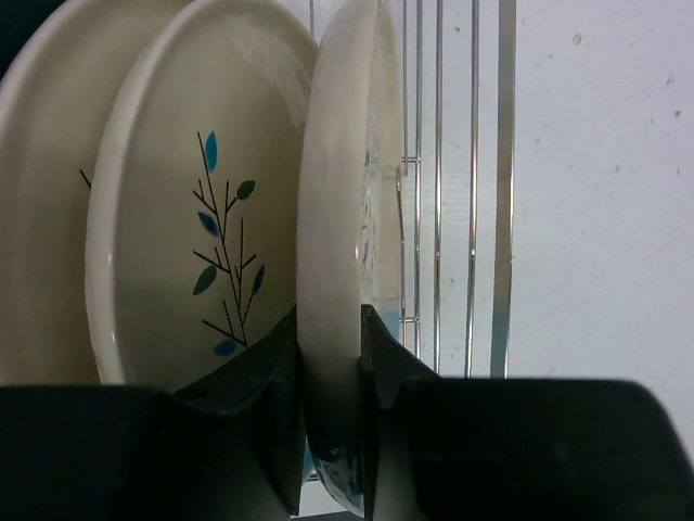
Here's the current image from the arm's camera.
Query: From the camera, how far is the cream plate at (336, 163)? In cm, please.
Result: 10.2
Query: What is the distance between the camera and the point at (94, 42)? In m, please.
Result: 0.108
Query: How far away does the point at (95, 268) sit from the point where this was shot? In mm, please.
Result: 97
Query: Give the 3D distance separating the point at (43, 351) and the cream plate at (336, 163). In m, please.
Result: 0.082
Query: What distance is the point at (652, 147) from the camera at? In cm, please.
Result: 33.8
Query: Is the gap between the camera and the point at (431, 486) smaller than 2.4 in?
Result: Yes
